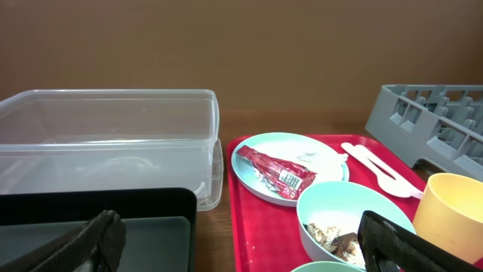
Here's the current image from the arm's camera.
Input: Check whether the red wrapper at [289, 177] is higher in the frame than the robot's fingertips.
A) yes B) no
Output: A
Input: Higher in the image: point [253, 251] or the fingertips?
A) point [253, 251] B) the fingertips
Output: B
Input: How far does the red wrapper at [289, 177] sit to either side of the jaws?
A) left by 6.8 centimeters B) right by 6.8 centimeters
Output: B
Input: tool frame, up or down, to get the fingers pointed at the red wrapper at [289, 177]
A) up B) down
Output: B
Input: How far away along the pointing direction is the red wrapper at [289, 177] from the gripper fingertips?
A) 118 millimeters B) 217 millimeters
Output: B
